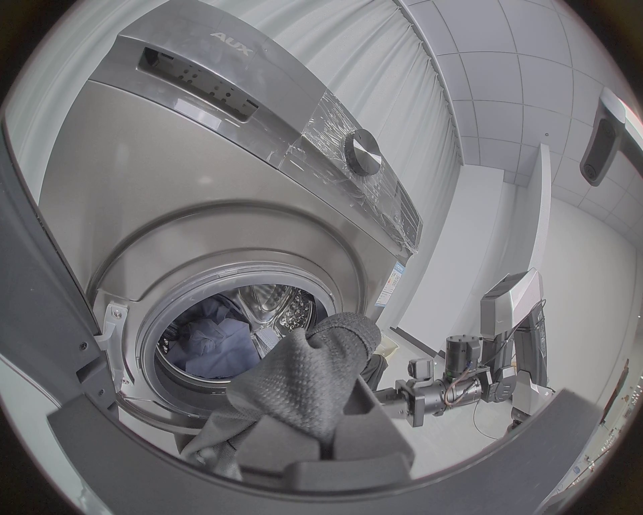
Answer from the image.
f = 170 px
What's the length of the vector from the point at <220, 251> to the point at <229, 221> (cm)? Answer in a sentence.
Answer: The point at <229, 221> lies at a distance from the point at <220, 251> of about 3.2 centimeters.
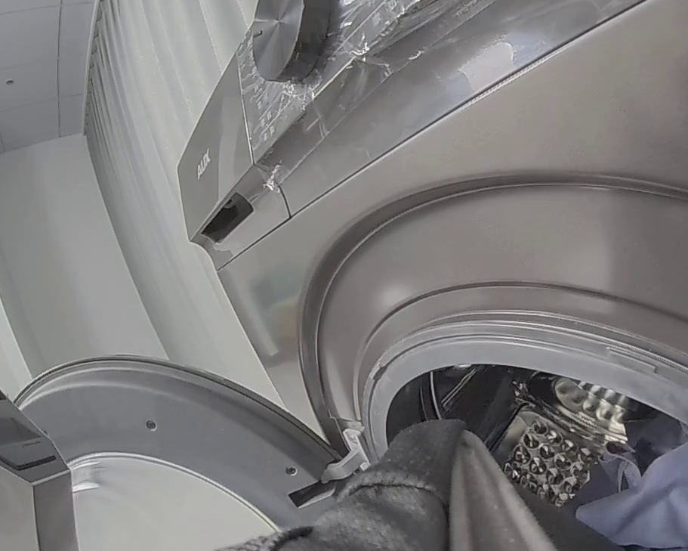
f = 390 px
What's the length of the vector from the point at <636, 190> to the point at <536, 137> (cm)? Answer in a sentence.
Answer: The point at <536, 137> lies at a distance from the point at <636, 190> of about 3.7 centimeters.
